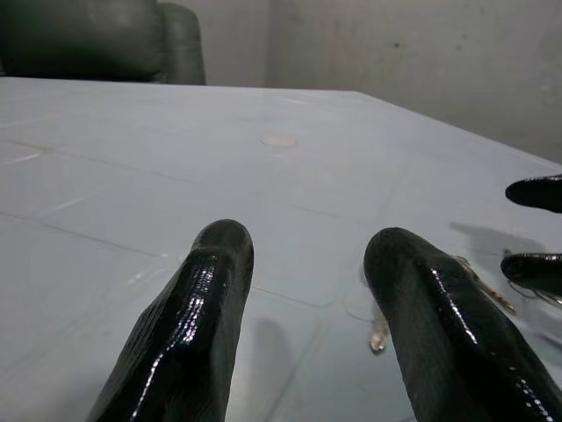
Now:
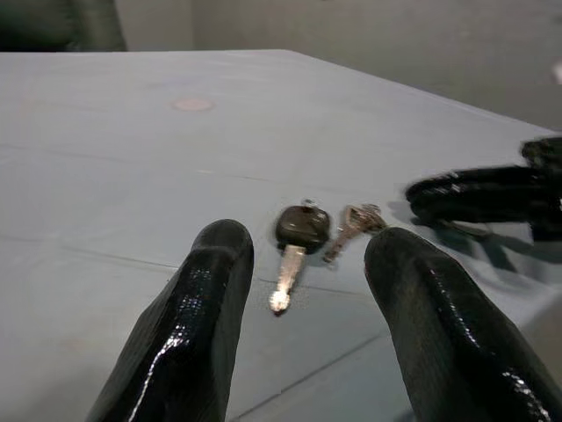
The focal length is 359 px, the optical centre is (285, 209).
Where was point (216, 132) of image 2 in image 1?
[301, 169]
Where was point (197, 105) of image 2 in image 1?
[281, 141]
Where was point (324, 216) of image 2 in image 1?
hidden
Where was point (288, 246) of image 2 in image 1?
hidden
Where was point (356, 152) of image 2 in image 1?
[438, 201]
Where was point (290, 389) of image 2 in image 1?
out of view
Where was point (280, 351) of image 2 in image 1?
[382, 390]
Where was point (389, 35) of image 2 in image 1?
[463, 85]
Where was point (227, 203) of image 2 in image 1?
[319, 239]
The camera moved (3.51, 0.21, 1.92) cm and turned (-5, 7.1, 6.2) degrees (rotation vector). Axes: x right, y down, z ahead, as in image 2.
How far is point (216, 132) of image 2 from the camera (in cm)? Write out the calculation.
Match in image 1: (301, 169)
Lens distortion: small
With the camera's turn undone = (301, 169) rotated by (5, -7.1, -6.2) degrees = (250, 138)
Shift in x = 250 - 216 = 34 px
Pixels from centre = 250 - 285 = -35 px
Depth = (focal length * move right - pixels from centre * move ahead) / shift = (359 * 3.51 - (-35) * 1.92) / 34 = (1260.09 - (-67.2)) / 34 = 1327.29 / 34 = 39.0 cm
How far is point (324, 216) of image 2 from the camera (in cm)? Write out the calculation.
Match in image 1: hidden, so can't triangulate
Depth by eye ~ 22.8 cm
